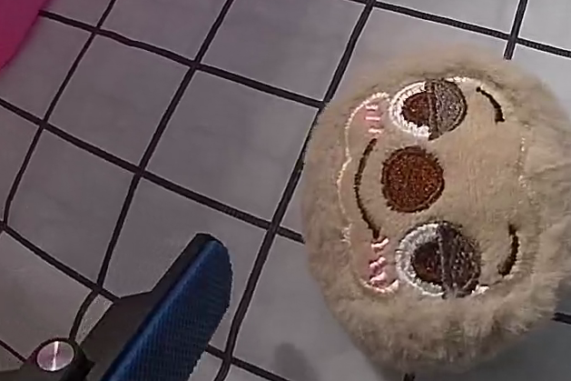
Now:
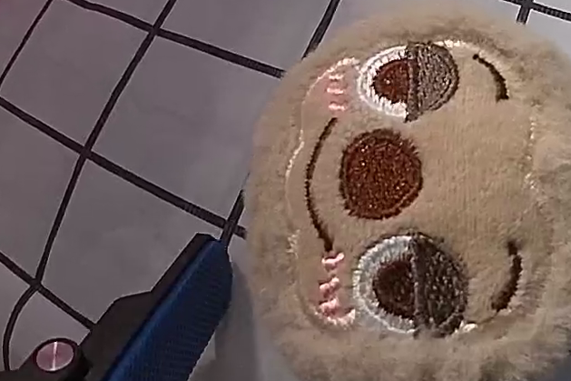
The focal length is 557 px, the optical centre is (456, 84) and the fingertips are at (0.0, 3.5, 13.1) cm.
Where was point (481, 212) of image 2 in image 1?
[488, 204]
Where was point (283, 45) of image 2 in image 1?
[311, 77]
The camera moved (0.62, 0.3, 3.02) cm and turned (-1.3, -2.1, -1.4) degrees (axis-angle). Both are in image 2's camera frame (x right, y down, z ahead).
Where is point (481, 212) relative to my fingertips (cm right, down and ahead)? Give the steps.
Match in image 1: (488, 204)
Lens distortion: small
Without the rotation = (488, 204) rotated by (1.3, 2.1, 1.4) degrees = (506, 192)
Disparity in x = 506 - 481 = 25 px
Pixels from centre = 506 - 456 = 50 px
Depth = (focal length × move right - pixels from centre × move ahead) / disparity = (557 × 0.62 - 50 × 3.02) / 25 = (345.34 - 151) / 25 = 194.34 / 25 = 7.8 cm
Right of the camera = (x - centre x) × depth / focal length = (481 - 456) × 7.8 / 557 = 0.4 cm
Down from the camera = (y - centre y) × depth / focal length = (212 - 84) × 7.8 / 557 = 1.8 cm
From the fingertips = (right, down, depth) - fingertips = (0.4, 1.8, 7.8) - (0.0, 3.5, 13.1) = (0.4, -1.7, -5.3) cm
Would closing now pinch that exact spot? no
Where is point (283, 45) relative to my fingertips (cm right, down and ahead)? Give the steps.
Match in image 1: (311, 77)
Lens distortion: small
Without the rotation = (311, 77) rotated by (1.3, 2.1, 1.4) degrees = (333, 61)
Disparity in x = 333 - 283 = 50 px
Pixels from centre = 333 - 456 = -123 px
Depth = (focal length × move right - pixels from centre × move ahead) / disparity = (557 × 0.62 - (-123) × 3.02) / 50 = (345.34 - (-371.46)) / 50 = 716.8 / 50 = 14.3 cm
Right of the camera ≈ -4.6 cm
Down from the camera ≈ -1.0 cm
From the fingertips = (right, down, depth) - fingertips = (-4.6, -1.0, 14.3) - (0.0, 3.5, 13.1) = (-4.6, -4.5, 1.2) cm
Would closing now pinch that exact spot? no
